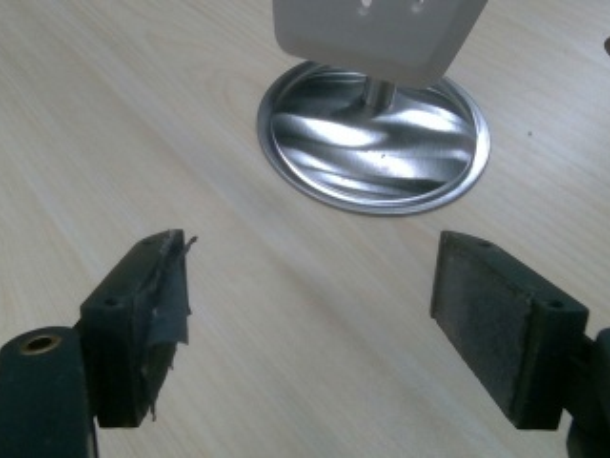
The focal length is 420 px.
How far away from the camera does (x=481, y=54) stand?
0.321 m

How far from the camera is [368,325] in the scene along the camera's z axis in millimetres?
200

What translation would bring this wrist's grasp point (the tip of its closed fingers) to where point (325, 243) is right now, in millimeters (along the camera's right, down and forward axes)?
(10, 1, 109)

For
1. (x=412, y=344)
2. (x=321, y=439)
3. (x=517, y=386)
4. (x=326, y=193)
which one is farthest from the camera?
(x=326, y=193)

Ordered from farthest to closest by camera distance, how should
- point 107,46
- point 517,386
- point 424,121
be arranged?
point 107,46
point 424,121
point 517,386

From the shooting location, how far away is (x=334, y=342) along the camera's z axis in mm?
194

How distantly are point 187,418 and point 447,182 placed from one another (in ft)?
0.607

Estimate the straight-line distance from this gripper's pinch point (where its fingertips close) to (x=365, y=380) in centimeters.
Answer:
9.9

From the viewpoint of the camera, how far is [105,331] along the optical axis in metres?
0.065

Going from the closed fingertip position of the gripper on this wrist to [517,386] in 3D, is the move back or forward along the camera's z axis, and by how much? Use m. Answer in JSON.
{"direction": "back", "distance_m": 0.038}

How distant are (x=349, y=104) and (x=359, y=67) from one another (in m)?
0.120

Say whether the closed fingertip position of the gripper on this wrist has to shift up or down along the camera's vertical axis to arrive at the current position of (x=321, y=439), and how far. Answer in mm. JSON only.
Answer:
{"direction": "down", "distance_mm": 81}

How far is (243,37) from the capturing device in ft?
1.037

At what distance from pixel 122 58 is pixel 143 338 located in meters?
0.289

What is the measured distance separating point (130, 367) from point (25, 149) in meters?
0.240

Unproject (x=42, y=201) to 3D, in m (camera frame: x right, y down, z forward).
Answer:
(-0.149, -0.016, 0.224)

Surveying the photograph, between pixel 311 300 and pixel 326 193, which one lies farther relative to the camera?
pixel 326 193

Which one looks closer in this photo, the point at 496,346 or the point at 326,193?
the point at 496,346

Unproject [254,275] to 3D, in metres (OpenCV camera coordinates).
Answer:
(-0.026, 0.024, 0.209)

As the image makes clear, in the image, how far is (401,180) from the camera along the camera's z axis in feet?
0.798

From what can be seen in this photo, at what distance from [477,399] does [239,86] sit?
23.3 centimetres

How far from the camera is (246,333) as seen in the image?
193mm

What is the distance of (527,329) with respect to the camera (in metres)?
0.073

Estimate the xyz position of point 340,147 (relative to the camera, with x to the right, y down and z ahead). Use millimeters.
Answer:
(21, -48, 251)

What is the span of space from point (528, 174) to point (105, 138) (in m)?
0.261

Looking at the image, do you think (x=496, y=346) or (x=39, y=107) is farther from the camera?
(x=39, y=107)

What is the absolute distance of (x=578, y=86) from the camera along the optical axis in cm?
30.7
